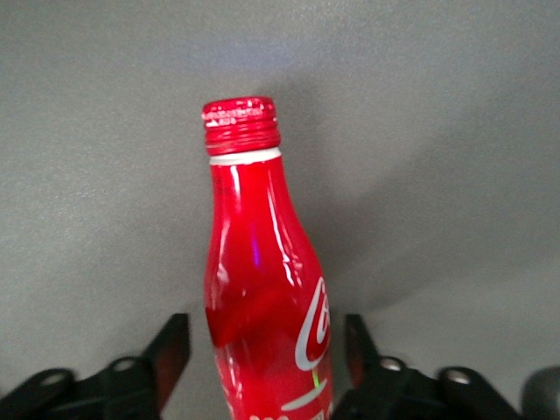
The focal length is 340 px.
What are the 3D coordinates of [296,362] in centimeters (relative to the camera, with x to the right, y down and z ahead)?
(0.5, 5.9, 13.0)

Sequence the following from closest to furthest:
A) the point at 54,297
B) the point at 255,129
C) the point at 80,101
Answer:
1. the point at 255,129
2. the point at 80,101
3. the point at 54,297

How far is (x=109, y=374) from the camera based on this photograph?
9.8 centimetres

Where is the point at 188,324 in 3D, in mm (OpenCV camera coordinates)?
(-41, 49, 143)

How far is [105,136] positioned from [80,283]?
72 millimetres

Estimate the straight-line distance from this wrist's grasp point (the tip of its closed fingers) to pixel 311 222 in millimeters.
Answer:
53

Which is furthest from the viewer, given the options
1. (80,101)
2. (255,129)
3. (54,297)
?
(54,297)

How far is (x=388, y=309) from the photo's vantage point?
0.544 feet

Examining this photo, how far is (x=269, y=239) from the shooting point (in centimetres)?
12.3

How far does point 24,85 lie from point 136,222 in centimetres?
7.1

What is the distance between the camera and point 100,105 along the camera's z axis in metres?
0.14

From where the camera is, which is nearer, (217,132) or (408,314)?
(217,132)

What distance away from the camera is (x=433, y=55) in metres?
0.14

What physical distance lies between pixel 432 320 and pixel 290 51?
0.471ft

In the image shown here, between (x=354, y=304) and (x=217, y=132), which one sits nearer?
(x=217, y=132)

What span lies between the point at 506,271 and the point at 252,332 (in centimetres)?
12.6

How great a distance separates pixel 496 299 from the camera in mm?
166

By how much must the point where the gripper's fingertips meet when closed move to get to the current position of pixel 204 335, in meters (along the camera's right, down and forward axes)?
(-0.031, 0.011, 0.017)

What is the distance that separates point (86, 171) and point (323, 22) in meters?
0.12

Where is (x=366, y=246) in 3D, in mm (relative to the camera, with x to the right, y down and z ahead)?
(38, 17, 158)

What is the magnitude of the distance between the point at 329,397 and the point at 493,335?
0.09 meters

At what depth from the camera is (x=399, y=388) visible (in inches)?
3.49

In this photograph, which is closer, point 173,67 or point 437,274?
point 173,67

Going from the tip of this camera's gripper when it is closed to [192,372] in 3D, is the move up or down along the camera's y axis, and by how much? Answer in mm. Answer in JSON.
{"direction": "down", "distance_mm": 32}

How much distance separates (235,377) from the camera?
0.13 meters

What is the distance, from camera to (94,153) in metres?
0.14

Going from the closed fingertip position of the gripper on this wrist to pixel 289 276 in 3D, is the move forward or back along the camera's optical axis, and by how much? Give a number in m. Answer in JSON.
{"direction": "back", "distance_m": 0.030}
